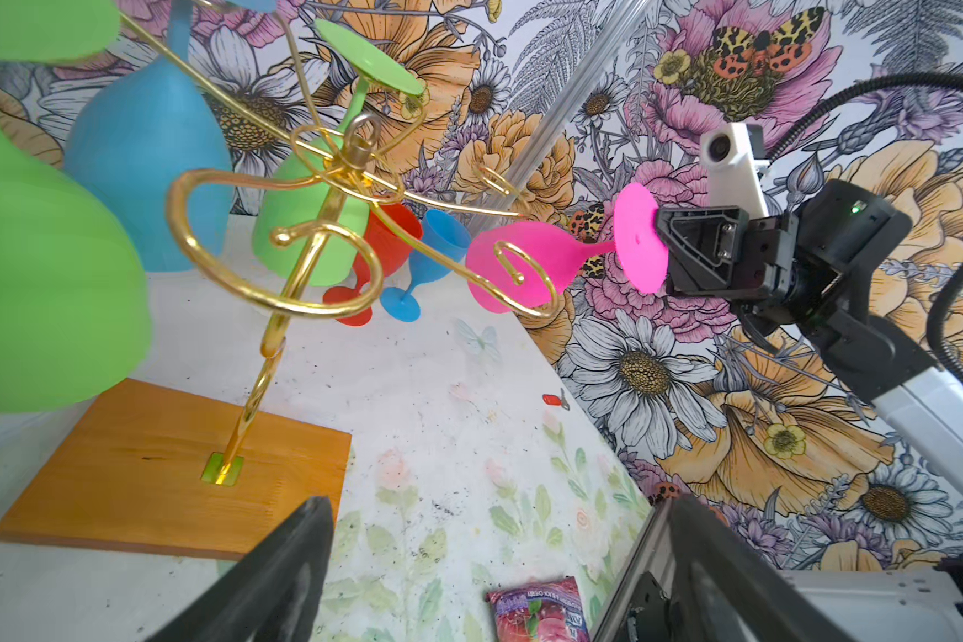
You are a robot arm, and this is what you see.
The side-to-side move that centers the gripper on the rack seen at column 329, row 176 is 0.09 m to the left.
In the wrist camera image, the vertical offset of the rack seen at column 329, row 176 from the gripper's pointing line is 0.06 m up.
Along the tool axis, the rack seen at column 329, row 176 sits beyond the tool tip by 0.13 m.
